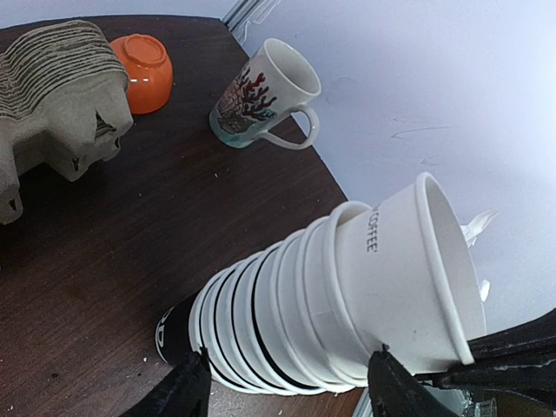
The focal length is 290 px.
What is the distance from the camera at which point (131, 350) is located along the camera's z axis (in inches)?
8.37

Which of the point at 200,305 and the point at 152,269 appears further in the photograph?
the point at 152,269

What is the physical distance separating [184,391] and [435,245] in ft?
0.276

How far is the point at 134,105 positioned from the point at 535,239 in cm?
71.2

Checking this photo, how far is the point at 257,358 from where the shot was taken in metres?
0.126

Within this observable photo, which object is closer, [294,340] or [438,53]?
[294,340]

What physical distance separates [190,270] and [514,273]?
0.622 meters

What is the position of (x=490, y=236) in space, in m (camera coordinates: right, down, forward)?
(0.411, 0.040, 0.489)

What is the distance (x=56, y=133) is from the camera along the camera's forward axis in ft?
0.527

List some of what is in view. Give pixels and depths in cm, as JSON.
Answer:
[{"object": "orange bowl", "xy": [148, 71], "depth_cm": 27.8}, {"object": "patterned mug", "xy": [261, 95], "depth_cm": 31.4}]

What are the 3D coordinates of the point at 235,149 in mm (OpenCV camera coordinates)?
(-71, -94, 401)

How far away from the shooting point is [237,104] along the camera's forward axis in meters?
0.336

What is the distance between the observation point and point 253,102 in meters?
0.325

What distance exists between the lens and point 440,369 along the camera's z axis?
0.079 m

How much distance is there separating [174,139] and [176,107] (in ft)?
0.184

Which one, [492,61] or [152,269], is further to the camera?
[492,61]

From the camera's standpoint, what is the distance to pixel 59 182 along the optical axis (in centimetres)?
21.7

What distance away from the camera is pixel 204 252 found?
0.307 metres
